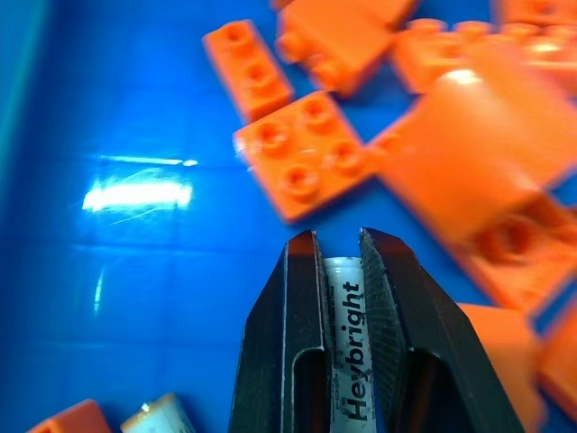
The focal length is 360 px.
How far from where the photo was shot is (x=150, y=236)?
101 millimetres

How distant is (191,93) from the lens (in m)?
0.115

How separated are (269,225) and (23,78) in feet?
0.291

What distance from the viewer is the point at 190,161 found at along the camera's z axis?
109mm

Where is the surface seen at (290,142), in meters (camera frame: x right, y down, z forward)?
(0.002, -0.021, 0.104)

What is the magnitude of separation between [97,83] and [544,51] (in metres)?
0.141

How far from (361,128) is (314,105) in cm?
2.0

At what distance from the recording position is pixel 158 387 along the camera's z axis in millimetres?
91

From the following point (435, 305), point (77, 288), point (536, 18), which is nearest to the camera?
point (435, 305)

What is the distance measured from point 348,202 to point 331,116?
0.026m

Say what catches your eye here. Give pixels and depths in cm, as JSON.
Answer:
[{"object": "battery", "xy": [348, 346], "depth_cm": 8.8}]

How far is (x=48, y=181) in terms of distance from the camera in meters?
0.103

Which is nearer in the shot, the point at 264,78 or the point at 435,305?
the point at 435,305

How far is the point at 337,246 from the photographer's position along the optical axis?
10.6 cm

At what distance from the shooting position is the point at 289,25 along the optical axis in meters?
0.110

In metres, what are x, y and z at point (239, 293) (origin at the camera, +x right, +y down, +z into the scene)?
(-0.012, 0.021, 0.098)

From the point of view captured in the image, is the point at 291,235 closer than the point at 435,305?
No

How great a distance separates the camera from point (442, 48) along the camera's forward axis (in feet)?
0.355
